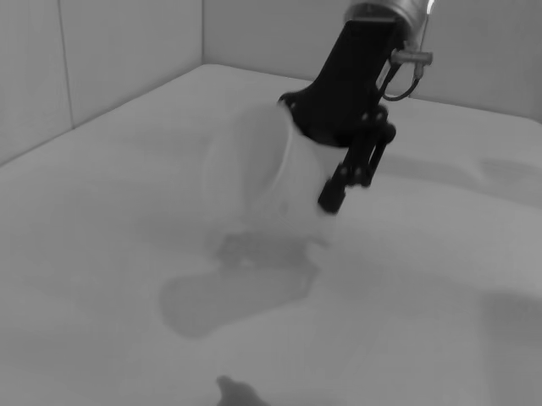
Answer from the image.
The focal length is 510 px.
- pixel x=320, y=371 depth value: 14 inches
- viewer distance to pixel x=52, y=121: 25 inches
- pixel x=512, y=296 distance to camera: 17 inches
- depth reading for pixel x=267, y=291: 16 inches
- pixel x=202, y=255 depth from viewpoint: 18 inches
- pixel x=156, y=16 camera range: 31 inches
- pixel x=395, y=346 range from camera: 15 inches
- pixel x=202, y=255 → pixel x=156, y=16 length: 19 inches
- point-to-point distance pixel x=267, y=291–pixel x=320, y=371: 3 inches
